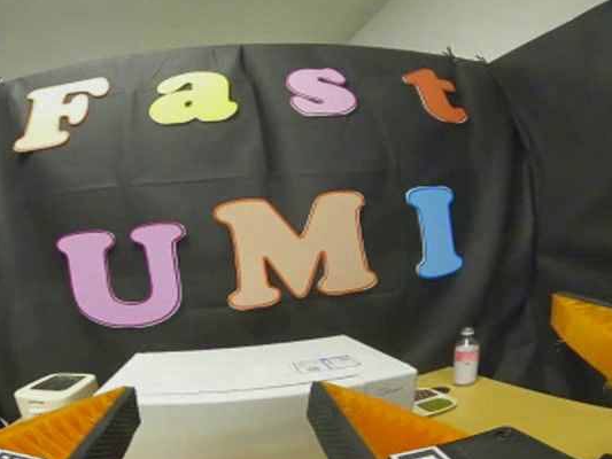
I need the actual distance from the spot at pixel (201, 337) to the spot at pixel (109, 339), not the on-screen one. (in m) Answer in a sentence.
My estimate is 0.217 metres.
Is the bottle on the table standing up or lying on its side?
Standing up
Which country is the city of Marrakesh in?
Morocco
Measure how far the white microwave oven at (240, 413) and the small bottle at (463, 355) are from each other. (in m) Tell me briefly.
Roughly 0.595 metres.
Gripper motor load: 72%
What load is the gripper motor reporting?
72%
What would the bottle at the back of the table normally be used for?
Holding liquid
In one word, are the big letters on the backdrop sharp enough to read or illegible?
Readable
